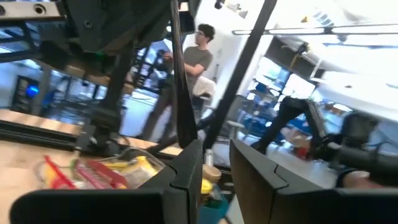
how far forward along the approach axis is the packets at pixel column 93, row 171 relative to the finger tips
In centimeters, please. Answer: 21.2 cm forward.
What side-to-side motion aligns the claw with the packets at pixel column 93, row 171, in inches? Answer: Roughly 8.1 in left for the packets at pixel column 93, row 171.
